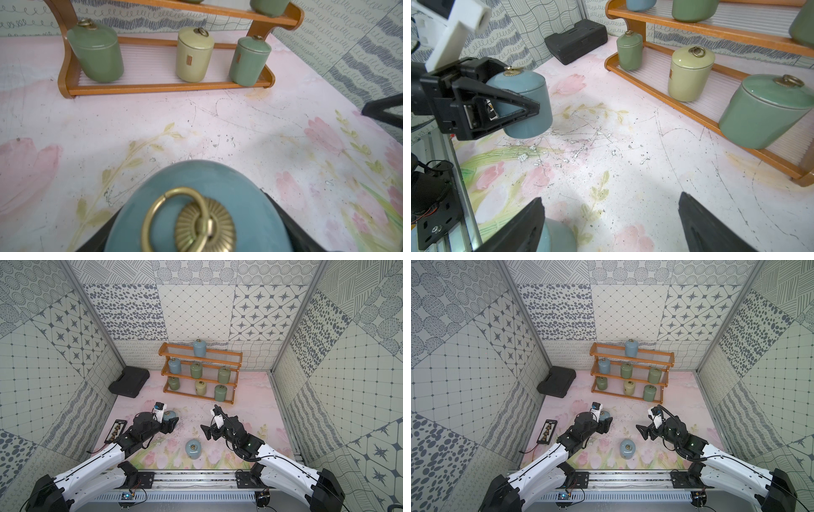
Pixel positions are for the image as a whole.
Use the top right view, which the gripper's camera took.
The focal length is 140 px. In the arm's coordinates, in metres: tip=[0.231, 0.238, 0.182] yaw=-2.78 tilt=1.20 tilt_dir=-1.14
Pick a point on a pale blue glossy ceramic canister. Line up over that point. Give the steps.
Pale blue glossy ceramic canister: pixel (532, 91)
Spot straight below the gripper: (628, 235)
Gap right in the picture ≈ -0.106 m
Gap up in the picture ≈ 0.129 m
Picture right, in the arm's axes = (cos(yaw), sin(yaw)) = (cos(-2.78), sin(-2.78)) = (-0.935, -0.354)
Picture up, in the arm's axes = (-sin(yaw), cos(yaw)) = (0.354, -0.935)
Move = gap right × picture right + gap up × picture up = -0.106 × (-0.935, -0.354) + 0.129 × (0.354, -0.935) = (0.145, -0.083) m
New position = tip + move = (0.231, 0.238) + (0.145, -0.083) = (0.376, 0.155) m
Distance to move = √(0.145² + (-0.083)²) = 0.167 m
Lined up before moving (within 0.02 m)? 0.167 ≥ 0.02, so no
